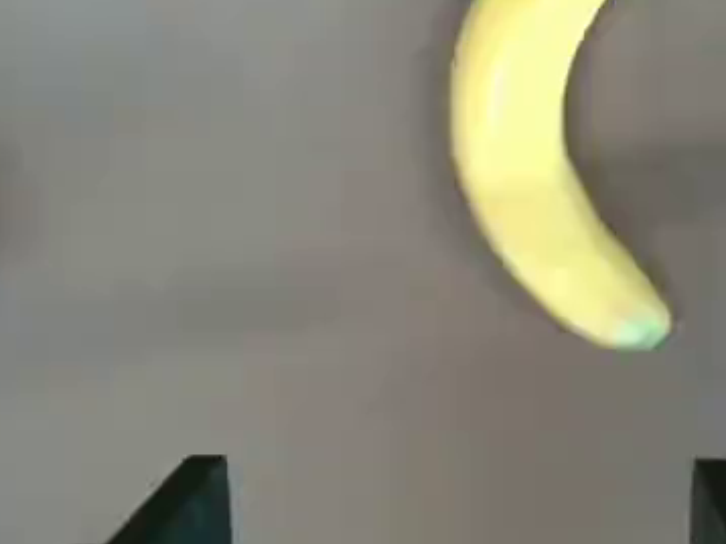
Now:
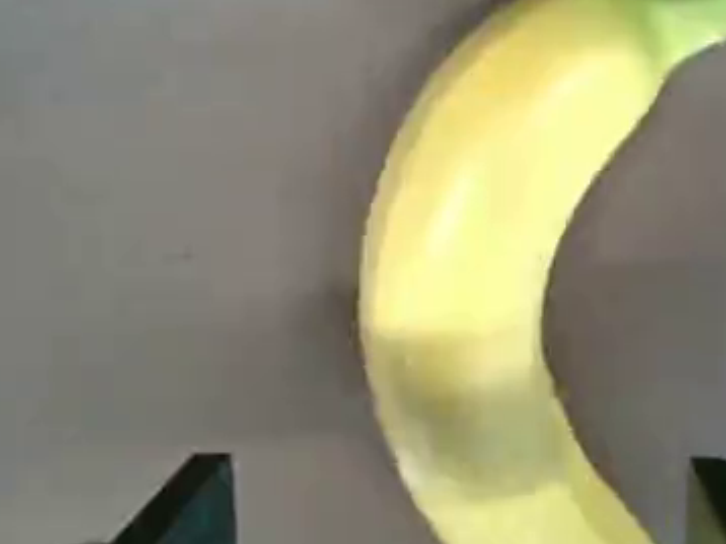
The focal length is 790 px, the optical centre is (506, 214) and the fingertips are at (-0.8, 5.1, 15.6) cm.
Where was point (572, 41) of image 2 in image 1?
out of view
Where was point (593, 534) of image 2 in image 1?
[610, 270]
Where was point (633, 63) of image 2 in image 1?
out of view
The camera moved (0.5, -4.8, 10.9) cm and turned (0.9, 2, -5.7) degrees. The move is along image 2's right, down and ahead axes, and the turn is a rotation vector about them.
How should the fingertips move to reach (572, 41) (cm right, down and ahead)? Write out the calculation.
Same point in image 1: out of view, so can't triangulate
Depth ≈ 15.0 cm
Right of the camera = (x - centre x) × depth / focal length = (572 - 506) × 15.0 / 790 = 1.3 cm
Down from the camera = (y - centre y) × depth / focal length = (41 - 214) × 15.0 / 790 = -3.3 cm
From the fingertips = (right, down, depth) - fingertips = (1.3, -3.3, 15.0) - (-0.8, 5.1, 15.6) = (2.1, -8.4, -0.6) cm
Would closing now pinch that exact spot? no
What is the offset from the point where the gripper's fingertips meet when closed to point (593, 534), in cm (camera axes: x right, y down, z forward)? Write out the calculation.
Same point in image 1: (610, 270)
Lens distortion: small
Corrected for the turn = (610, 270) rotated by (-0.9, -2, 5.7) degrees = (576, 291)
Shift in y = 291 - 534 = -243 px
Pixels from centre = 291 - 214 = 77 px
Depth = (focal length × move down - pixels from centre × move ahead) / shift = (790 × (-4.8) - 77 × 10.9) / (-243) = (-3792 - 839.3) / (-243) = -4631.3 / (-243) = 19.1 cm
Right of the camera = (x - centre x) × depth / focal length = (593 - 506) × 19.1 / 790 = 2.1 cm
Down from the camera = (y - centre y) × depth / focal length = (534 - 214) × 19.1 / 790 = 7.7 cm
From the fingertips = (right, down, depth) - fingertips = (2.1, 7.7, 19.1) - (-0.8, 5.1, 15.6) = (2.9, 2.6, 3.5) cm
Would closing now pinch that exact spot? no
